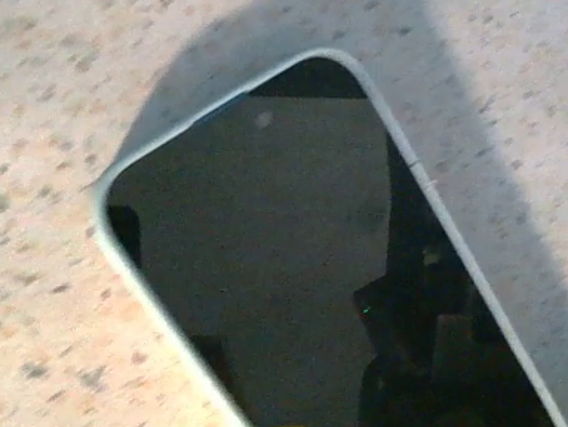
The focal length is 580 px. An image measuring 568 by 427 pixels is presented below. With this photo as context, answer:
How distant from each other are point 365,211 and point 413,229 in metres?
0.01

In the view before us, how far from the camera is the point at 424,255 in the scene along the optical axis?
0.15 metres

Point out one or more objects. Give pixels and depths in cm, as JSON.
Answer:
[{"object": "phone", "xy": [278, 236], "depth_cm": 14.1}]

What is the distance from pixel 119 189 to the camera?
5.04 inches

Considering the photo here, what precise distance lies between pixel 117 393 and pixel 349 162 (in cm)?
7.7

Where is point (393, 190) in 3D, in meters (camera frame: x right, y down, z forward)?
(0.029, -0.006, 0.149)

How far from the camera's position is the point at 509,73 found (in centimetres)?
17.4

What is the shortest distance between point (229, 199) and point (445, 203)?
0.210 feet

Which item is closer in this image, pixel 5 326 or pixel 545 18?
pixel 5 326

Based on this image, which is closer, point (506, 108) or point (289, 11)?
point (289, 11)

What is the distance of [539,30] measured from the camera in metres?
0.18

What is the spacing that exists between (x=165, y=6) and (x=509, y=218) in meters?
0.11

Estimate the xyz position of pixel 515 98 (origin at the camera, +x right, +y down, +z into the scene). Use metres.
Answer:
(0.071, -0.035, 0.174)

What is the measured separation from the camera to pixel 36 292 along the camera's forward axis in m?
0.12

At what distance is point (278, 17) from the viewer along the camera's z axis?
0.487 feet

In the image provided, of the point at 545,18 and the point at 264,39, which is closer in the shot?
the point at 264,39

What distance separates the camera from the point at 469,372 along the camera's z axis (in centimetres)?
15.5

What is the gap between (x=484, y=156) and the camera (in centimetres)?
16.8
